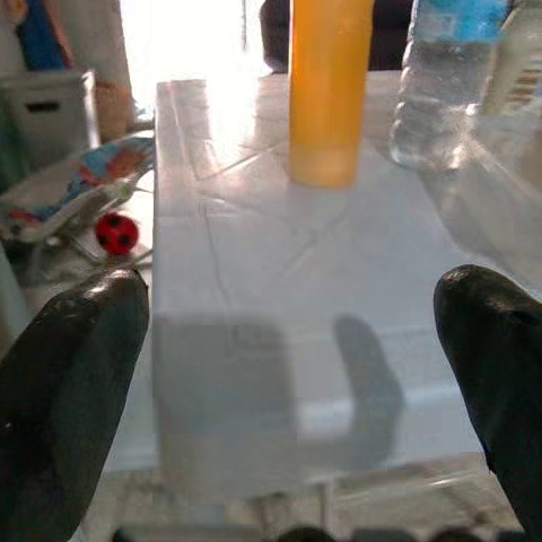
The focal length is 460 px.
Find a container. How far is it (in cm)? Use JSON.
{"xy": [332, 28], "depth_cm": 27.4}
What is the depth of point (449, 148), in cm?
35.6
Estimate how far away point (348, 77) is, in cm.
29.4
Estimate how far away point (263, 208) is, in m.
0.289
